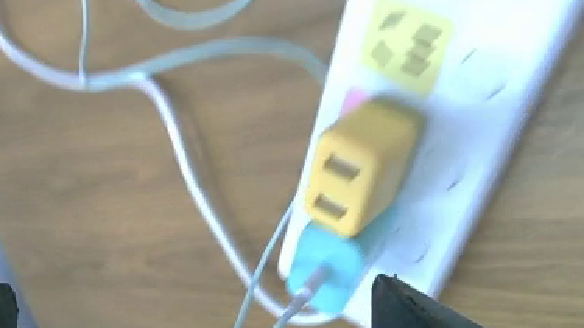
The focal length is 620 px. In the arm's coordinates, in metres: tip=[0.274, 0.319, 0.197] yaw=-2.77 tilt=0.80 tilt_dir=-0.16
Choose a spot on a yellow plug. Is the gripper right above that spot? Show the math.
Yellow plug: pixel (363, 151)
Spot straight below the gripper: (375, 175)
Offset right in the picture ≈ -0.004 m
Offset up in the picture ≈ 0.008 m
Picture right, in the arm's axes = (cos(yaw), sin(yaw)) = (cos(-2.77), sin(-2.77)) = (-0.932, -0.363)
Picture up, in the arm's axes = (-sin(yaw), cos(yaw)) = (0.363, -0.932)
Move = offset right × picture right + offset up × picture up = -0.004 × (-0.932, -0.363) + 0.008 × (0.363, -0.932) = (0.007, -0.006) m
Target = tip + move = (0.274, 0.319) + (0.007, -0.006) = (0.281, 0.313) m
Length of the move = √(0.007² + (-0.006)²) = 0.009 m
Lined up (within 0.02 m)? 0.009 < 0.02, so yes
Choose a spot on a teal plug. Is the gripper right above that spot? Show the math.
Teal plug: pixel (346, 258)
Spot straight below the gripper: (375, 175)
Offset right in the picture ≈ -0.008 m
Offset up in the picture ≈ -0.037 m
Picture right, in the arm's axes = (cos(yaw), sin(yaw)) = (cos(-2.77), sin(-2.77)) = (-0.932, -0.363)
Picture up, in the arm's axes = (-sin(yaw), cos(yaw)) = (0.363, -0.932)
Move = offset right × picture right + offset up × picture up = -0.008 × (-0.932, -0.363) + (-0.037) × (0.363, -0.932) = (-0.006, 0.037) m
Target = tip + move = (0.274, 0.319) + (-0.006, 0.037) = (0.268, 0.356) m
Length of the move = √((-0.006)² + 0.037²) = 0.037 m
Lined up (within 0.02 m)? 0.037 ≥ 0.02, so no
